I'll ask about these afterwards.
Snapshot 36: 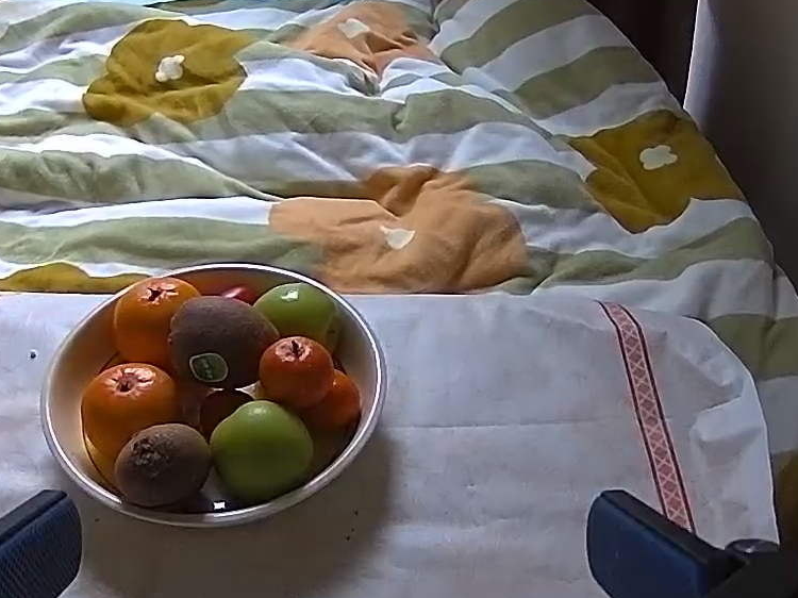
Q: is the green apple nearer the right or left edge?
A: left
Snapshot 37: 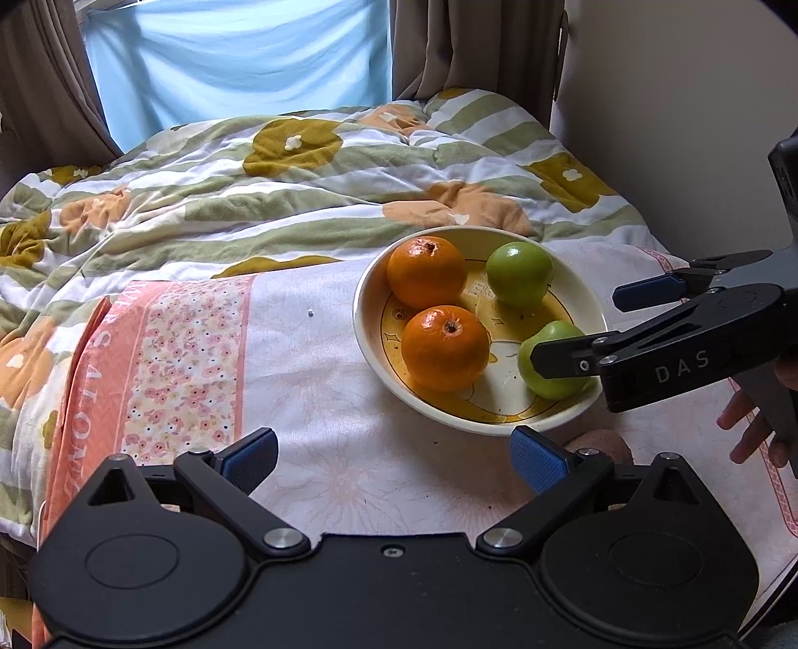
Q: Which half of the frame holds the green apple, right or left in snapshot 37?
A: right
